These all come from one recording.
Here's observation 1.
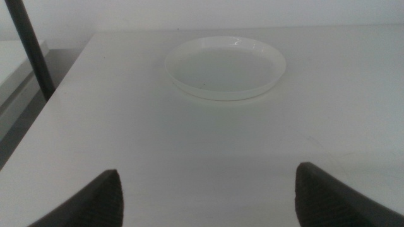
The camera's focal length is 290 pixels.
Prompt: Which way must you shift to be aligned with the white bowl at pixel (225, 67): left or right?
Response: right

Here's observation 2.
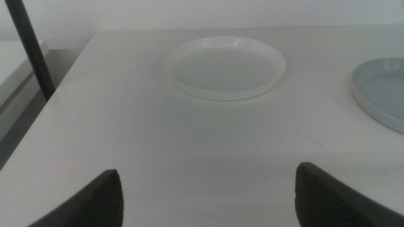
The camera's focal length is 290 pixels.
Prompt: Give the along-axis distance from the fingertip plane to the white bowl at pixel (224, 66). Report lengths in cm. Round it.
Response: 36

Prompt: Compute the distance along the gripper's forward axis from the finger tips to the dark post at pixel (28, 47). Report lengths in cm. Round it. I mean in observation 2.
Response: 28

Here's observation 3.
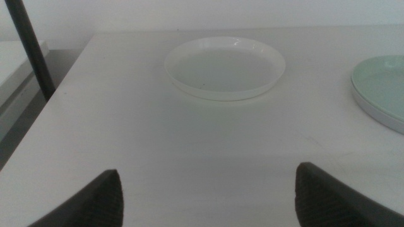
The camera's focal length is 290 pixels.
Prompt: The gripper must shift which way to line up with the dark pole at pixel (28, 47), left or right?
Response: left

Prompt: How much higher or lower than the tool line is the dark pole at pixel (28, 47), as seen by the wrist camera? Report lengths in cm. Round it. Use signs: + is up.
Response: 2

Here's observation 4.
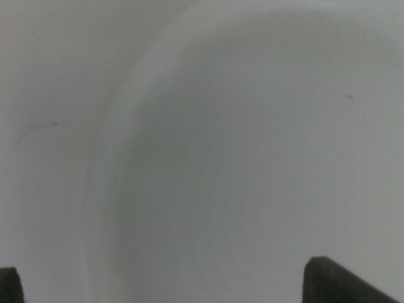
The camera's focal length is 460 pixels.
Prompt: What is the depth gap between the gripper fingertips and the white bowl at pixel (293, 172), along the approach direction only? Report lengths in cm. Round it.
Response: 8

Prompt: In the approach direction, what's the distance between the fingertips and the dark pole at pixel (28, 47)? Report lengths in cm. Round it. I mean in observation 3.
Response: 28

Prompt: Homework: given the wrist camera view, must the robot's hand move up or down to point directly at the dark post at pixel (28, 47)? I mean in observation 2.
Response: up

